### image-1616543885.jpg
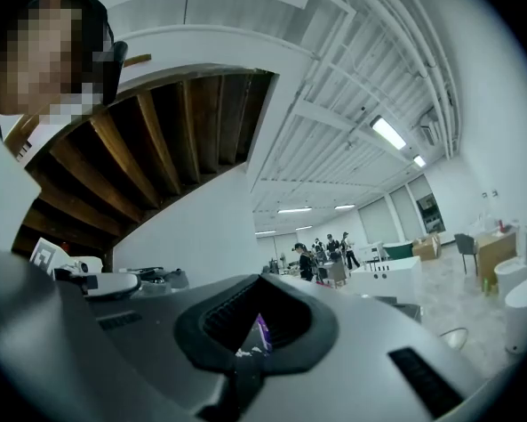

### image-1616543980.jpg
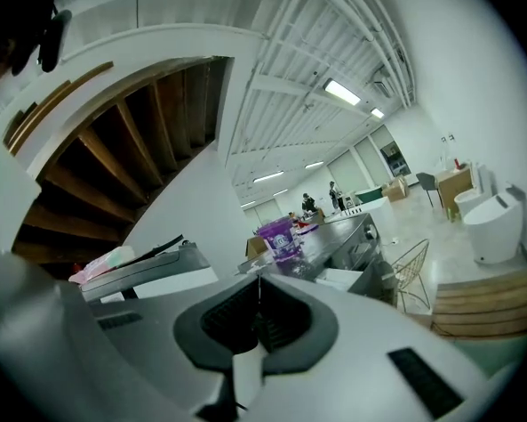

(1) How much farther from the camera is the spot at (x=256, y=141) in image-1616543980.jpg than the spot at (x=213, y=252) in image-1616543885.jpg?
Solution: 3.9 ft
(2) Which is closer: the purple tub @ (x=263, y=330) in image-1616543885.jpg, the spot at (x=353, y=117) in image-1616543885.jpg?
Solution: the purple tub @ (x=263, y=330) in image-1616543885.jpg
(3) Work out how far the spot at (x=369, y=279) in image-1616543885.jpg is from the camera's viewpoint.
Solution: 7.3 ft
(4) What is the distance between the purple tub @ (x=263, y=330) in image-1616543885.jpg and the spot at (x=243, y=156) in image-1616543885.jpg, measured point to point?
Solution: 6.4 ft
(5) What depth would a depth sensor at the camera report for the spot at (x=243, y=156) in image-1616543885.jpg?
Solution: 6.1 ft
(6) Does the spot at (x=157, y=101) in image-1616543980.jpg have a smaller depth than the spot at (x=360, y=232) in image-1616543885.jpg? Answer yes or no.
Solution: yes
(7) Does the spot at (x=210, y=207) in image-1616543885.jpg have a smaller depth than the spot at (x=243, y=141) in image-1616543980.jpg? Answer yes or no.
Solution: yes
